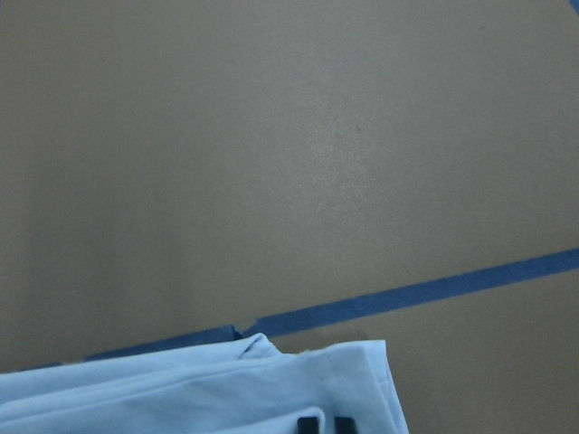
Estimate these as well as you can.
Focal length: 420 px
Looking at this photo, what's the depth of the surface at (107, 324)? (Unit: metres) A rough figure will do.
0.20 metres

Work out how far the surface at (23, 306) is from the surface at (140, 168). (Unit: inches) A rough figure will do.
4 inches

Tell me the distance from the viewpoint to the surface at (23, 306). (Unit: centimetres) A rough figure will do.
20 centimetres

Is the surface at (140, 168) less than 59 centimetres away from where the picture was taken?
yes

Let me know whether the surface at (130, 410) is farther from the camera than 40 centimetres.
no

